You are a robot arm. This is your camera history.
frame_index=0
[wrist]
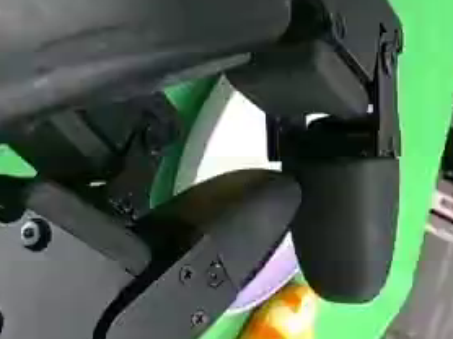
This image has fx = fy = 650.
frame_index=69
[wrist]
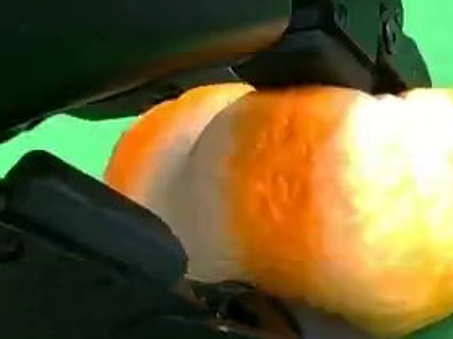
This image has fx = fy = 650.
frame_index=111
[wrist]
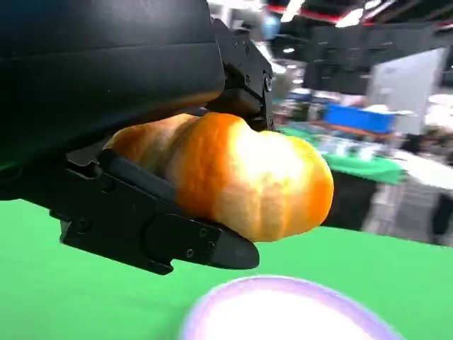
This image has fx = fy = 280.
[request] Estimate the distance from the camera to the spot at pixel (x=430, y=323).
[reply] around 30.6 cm
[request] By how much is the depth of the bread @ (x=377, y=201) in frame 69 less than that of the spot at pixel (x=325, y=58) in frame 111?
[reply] 235.6 cm
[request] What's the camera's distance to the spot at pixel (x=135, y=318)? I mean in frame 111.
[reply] around 25.6 cm
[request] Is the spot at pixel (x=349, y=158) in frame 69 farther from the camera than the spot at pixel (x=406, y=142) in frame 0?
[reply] no
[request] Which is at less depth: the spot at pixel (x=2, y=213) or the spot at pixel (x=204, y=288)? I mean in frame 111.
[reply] the spot at pixel (x=204, y=288)
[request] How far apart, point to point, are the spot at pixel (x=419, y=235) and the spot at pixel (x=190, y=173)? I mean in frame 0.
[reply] around 54.9 cm
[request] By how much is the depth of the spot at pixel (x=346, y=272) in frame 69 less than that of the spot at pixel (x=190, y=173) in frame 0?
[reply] 19.3 cm
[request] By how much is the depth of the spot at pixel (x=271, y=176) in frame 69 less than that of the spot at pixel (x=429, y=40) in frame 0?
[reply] 41.5 cm
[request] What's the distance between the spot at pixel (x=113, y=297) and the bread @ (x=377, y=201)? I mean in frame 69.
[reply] around 5.2 cm
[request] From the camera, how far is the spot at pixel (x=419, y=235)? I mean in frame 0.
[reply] around 78.4 cm
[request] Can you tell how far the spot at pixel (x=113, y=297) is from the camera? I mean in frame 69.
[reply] around 8.4 cm
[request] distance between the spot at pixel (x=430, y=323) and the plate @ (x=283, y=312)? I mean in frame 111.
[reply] around 17.1 cm
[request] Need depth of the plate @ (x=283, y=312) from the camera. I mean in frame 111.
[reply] around 28.4 cm
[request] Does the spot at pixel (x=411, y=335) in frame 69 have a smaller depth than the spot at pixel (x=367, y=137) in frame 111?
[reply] yes
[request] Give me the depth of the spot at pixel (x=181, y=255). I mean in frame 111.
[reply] around 9.8 cm
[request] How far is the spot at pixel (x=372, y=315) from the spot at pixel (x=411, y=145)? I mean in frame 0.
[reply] around 24.6 cm
